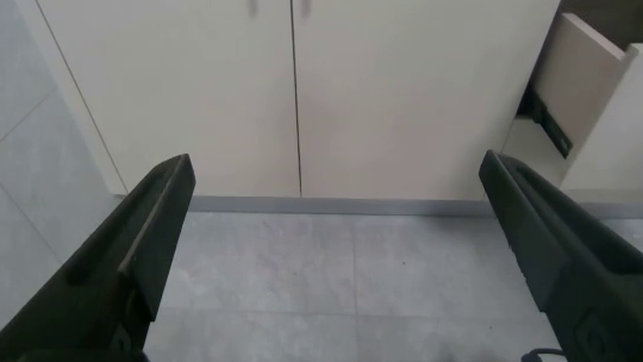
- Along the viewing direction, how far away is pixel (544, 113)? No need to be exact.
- That's 0.62 m.
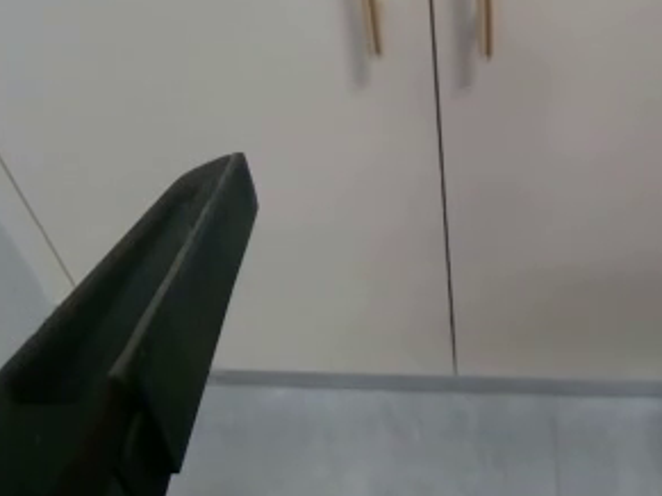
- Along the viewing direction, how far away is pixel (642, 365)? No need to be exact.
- That's 0.76 m.
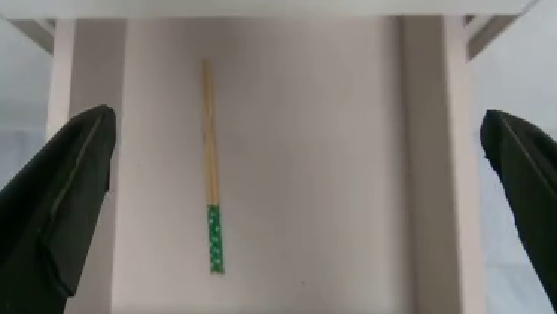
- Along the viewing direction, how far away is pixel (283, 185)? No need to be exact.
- That's 0.50 m.
